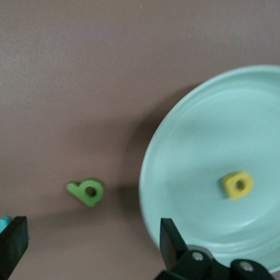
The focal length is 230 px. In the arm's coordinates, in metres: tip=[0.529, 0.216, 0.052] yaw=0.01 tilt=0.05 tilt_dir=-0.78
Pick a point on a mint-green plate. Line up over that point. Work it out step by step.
Mint-green plate: at (196, 134)
Going straight down, the gripper lands at: (96, 194)
Error right in the image ~ 0.095 m
Error up in the image ~ 0.057 m
Image right, in the arm's axes = (cos(yaw), sin(yaw)) = (cos(0.01), sin(0.01)) = (1.000, 0.010)
Image up, in the arm's axes = (-sin(yaw), cos(yaw)) = (-0.010, 1.000)
Move = error right * image right + error up * image up = 0.095 * (1.000, 0.010) + 0.057 * (-0.010, 1.000) = (0.094, 0.058) m
Target = tip + move = (0.529, 0.216) + (0.094, 0.058) = (0.623, 0.274) m
Distance to move = sqrt(0.094**2 + 0.058**2) = 0.110 m
Already lined up (within 0.02 m)? 0.110 >= 0.02, so no
